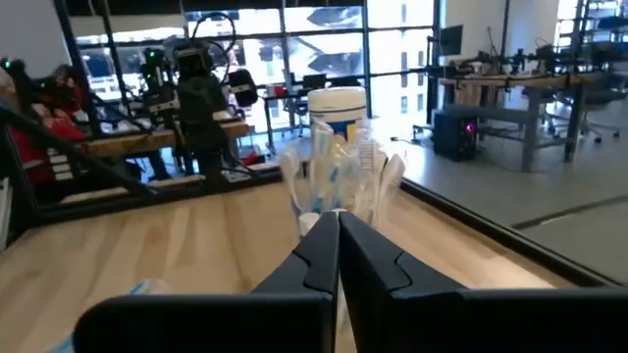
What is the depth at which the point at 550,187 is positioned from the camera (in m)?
2.493

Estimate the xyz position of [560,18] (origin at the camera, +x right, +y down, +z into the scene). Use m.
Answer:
(2.580, -1.604, 3.272)

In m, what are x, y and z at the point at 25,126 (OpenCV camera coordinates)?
(-0.525, -0.083, 0.576)

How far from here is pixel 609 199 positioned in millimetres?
2233

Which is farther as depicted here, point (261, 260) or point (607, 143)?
point (607, 143)

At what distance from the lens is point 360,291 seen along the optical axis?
3.11 inches

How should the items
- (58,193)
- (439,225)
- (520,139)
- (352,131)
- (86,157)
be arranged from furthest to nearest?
(520,139)
(58,193)
(86,157)
(352,131)
(439,225)

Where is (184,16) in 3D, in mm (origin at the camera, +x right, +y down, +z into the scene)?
(-1591, -1956, 3952)

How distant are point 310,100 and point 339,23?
180.19 inches

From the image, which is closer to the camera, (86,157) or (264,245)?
(264,245)

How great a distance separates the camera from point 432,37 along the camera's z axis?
394.1 cm

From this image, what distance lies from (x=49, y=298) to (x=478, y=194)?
8.711 feet

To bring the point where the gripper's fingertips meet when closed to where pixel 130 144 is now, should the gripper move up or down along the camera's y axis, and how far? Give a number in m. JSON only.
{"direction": "up", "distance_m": 0.152}

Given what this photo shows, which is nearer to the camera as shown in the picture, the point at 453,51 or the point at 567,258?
the point at 567,258

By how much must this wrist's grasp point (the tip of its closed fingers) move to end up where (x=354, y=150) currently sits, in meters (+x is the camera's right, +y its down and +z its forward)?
(0.029, -0.039, 0.191)

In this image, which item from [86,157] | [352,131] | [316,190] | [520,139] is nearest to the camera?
[316,190]

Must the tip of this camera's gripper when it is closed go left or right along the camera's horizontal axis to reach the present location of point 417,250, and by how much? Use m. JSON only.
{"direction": "right", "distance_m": 0.135}

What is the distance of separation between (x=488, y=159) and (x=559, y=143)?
600 mm

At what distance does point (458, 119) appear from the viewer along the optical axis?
3.100 meters

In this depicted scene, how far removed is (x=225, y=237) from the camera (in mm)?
519

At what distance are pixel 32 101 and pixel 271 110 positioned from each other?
2.601 m

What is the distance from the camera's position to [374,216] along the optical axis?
0.303m

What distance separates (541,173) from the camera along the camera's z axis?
2.785m

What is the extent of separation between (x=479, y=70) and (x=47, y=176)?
373.2 cm

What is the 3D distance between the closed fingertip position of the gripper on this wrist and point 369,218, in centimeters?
20.0

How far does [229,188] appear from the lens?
71.9 centimetres

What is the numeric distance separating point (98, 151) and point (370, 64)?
4205mm
